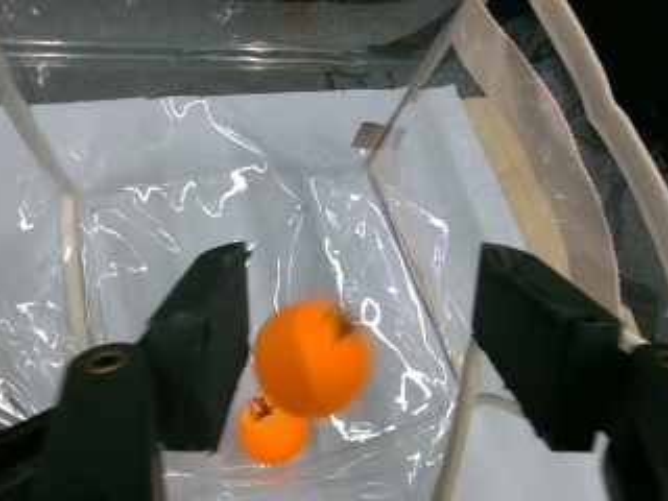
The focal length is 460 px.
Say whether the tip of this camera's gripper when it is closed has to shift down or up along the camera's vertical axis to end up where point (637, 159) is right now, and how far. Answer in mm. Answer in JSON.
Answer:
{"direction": "up", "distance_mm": 37}

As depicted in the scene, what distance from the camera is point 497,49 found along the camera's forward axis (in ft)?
0.689

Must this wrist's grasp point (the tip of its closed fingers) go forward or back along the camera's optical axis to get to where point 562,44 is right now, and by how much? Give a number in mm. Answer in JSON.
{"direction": "forward", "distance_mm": 55}

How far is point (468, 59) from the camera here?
0.740 ft

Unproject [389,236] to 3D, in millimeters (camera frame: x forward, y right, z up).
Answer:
(358, 43, 11)

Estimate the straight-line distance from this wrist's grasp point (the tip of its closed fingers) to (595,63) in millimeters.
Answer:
121

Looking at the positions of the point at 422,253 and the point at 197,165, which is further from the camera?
the point at 422,253

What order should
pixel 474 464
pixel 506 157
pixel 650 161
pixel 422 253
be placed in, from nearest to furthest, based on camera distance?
pixel 650 161
pixel 474 464
pixel 422 253
pixel 506 157

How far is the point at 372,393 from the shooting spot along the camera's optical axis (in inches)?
12.00

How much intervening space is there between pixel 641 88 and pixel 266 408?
146.2cm

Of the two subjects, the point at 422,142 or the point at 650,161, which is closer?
the point at 650,161

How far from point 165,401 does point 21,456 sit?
19 millimetres

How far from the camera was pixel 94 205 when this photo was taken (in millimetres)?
300

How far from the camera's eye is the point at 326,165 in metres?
0.365

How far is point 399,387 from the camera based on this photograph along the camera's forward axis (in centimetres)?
31.2

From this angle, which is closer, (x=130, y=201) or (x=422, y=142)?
(x=130, y=201)

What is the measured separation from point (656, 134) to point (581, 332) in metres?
1.699

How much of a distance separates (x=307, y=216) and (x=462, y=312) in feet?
0.453

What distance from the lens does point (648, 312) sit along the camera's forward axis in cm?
118.5

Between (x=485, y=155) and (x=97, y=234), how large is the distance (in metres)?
0.331

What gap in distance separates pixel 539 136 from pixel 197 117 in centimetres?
23.7

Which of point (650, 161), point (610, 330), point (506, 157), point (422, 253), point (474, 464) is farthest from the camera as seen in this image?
point (506, 157)

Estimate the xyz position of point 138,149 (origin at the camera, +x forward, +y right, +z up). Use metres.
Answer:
(0.320, -0.140, 0.072)

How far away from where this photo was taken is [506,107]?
22.1 centimetres

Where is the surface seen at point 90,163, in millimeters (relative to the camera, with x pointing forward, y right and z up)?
(310, -169, 60)

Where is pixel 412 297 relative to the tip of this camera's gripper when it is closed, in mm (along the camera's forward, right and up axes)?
(230, 52, -29)

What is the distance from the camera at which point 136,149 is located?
320mm
